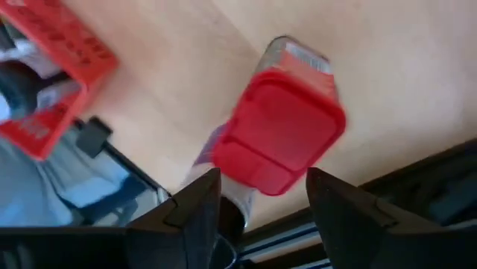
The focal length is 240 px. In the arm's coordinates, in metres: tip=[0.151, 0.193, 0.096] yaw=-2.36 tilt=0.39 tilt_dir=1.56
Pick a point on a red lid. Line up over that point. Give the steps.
Red lid: pixel (282, 127)
Spot straight below the gripper: (268, 158)
Offset right in the image: about 0.005 m
Offset up in the image: about 0.019 m
Image right, in the arm's axes = (cos(yaw), sin(yaw)) = (cos(-2.36), sin(-2.36)) = (-0.710, -0.704)
Image up, in the arm's axes = (-sin(yaw), cos(yaw)) = (0.704, -0.710)
Move = offset right * image right + offset up * image up = 0.005 * (-0.710, -0.704) + 0.019 * (0.704, -0.710) = (0.010, -0.017) m
Goal = tip + move = (0.151, 0.193) + (0.010, -0.017) = (0.161, 0.176) m
Distance to move = sqrt(0.010^2 + (-0.017)^2) = 0.01972 m
Lined up before moving (within 0.02 m)? 0.01972 < 0.02, so yes
